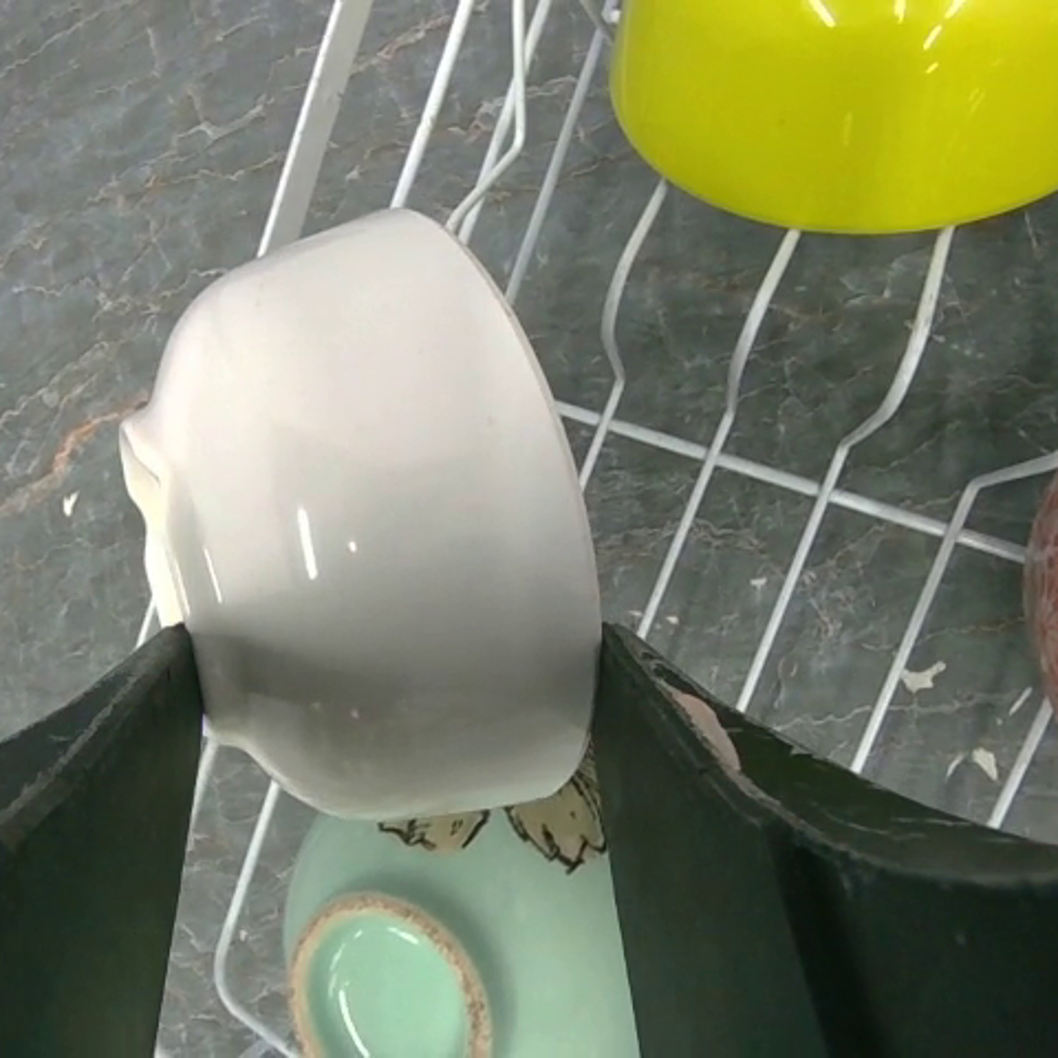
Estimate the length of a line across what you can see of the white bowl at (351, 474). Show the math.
Physical span ≈ 8.8 cm
Edge pixels: (292, 246), (434, 815)
Span in the image = √((434 - 292)² + (815 - 246)²) = 586 px
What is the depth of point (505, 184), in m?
0.308
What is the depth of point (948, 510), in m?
0.243
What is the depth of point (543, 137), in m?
0.303
